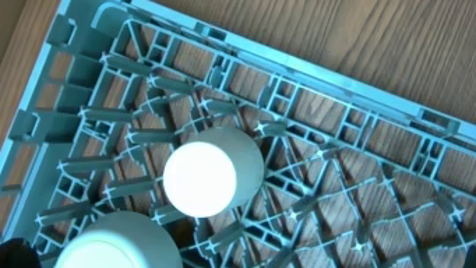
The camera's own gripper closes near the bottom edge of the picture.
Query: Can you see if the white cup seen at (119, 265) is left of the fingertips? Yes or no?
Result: Yes.
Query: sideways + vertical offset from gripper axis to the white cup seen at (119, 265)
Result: 0.112 meters left, 0.216 meters down.
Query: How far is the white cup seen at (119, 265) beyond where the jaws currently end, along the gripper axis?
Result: 0.216 meters.
